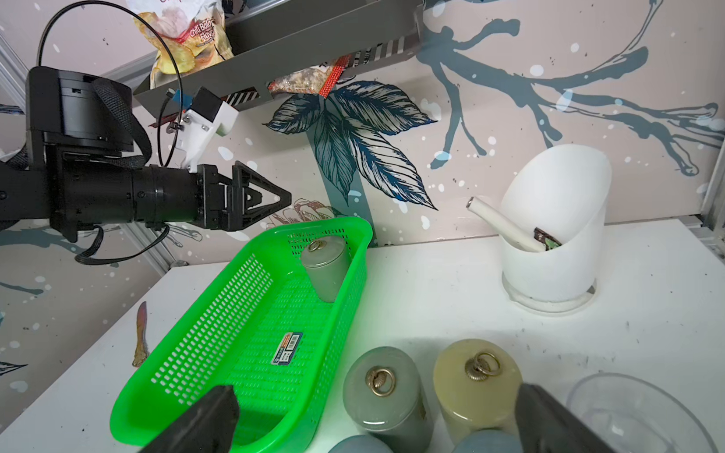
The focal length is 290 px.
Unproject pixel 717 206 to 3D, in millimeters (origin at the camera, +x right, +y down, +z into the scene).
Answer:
(549, -28, 434)

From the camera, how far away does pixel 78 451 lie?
0.446 meters

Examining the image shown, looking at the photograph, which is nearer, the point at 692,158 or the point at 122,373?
the point at 692,158

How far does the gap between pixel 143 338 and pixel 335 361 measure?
1.531ft

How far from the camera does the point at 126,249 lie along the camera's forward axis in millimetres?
795

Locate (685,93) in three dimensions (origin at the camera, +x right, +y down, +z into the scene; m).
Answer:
(0.470, -0.180, 0.413)

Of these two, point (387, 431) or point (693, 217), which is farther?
point (693, 217)

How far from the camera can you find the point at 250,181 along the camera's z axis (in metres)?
0.336

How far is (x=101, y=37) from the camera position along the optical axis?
1.850ft

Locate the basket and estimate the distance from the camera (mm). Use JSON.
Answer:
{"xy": [207, 330], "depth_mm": 473}

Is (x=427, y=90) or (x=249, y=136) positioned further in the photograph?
(x=249, y=136)

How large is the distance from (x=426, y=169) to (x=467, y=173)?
77mm

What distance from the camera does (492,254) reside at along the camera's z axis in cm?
50.7

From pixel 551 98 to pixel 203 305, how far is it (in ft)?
2.072

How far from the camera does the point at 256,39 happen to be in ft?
1.457

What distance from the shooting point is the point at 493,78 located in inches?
18.31

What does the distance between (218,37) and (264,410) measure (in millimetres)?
465

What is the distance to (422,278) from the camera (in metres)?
0.511
